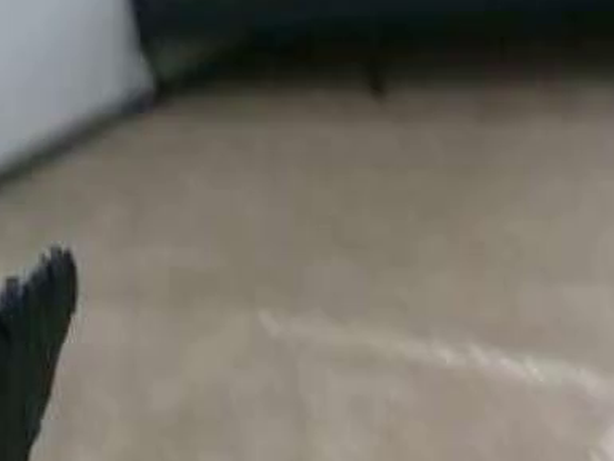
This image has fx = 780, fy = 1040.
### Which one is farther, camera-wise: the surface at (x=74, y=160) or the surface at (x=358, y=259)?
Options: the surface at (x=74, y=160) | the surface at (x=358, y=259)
the surface at (x=74, y=160)

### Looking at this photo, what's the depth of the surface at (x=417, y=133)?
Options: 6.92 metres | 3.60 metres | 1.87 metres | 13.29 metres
1.87 metres

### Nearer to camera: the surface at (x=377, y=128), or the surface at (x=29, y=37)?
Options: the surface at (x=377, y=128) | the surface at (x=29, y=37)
the surface at (x=377, y=128)

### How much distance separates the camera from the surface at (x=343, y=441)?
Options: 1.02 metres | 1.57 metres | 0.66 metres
1.02 metres

